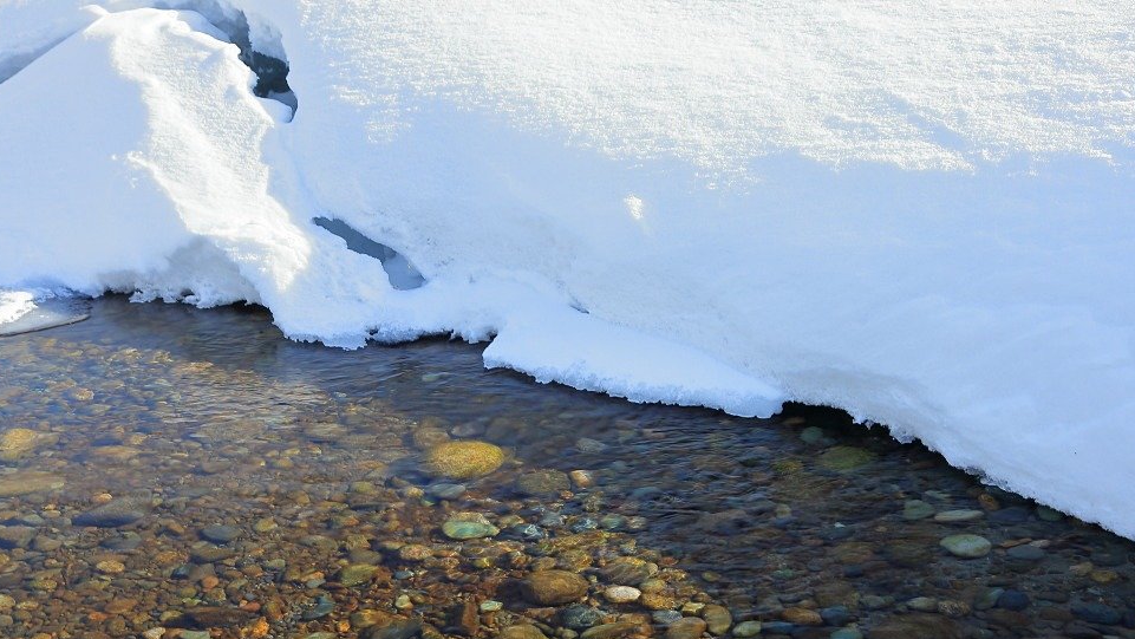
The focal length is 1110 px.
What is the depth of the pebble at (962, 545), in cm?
336.9
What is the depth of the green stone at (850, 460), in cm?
391.2
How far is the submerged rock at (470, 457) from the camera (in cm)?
407.4
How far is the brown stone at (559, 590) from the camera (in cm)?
327.7
